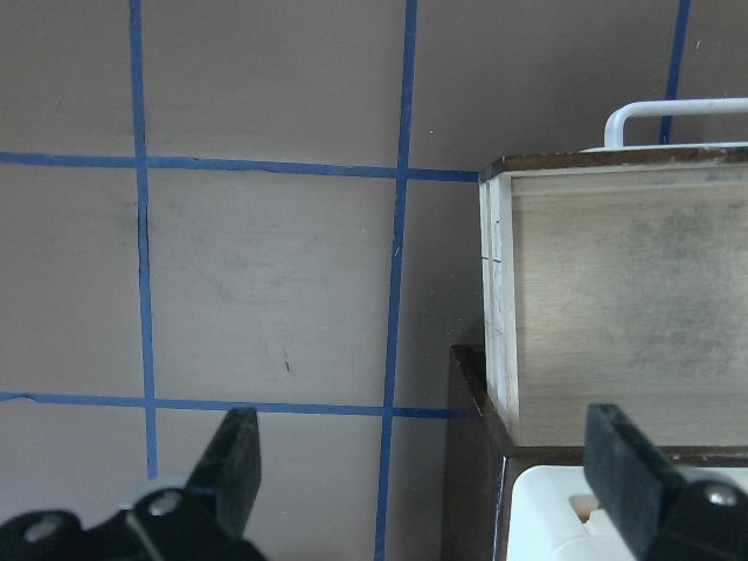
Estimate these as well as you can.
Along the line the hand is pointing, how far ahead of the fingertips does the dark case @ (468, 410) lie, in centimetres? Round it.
In the pointing direction, the distance still to close between the jaws and the dark case @ (468, 410) is 26 centimetres.
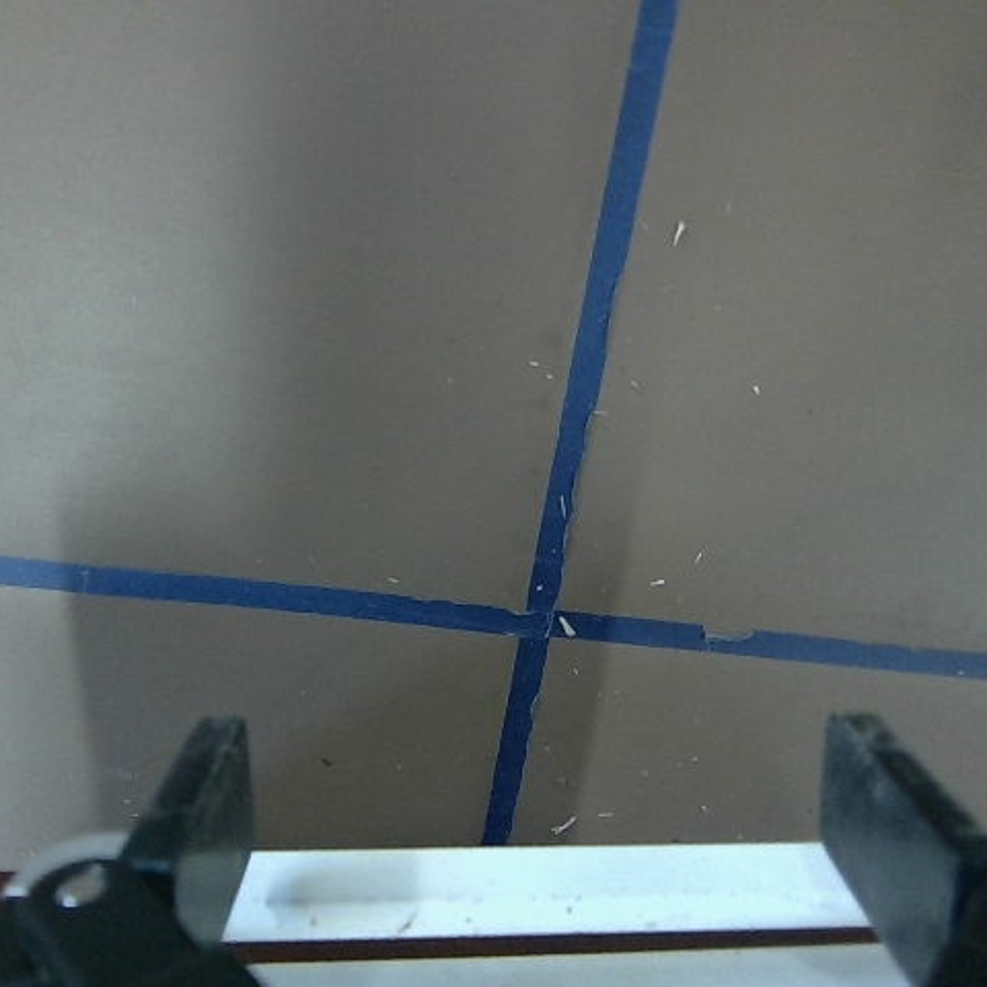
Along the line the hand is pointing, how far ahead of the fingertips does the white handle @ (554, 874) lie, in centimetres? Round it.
In the pointing direction, the distance still to close between the jaws and the white handle @ (554, 874) is 2 centimetres.
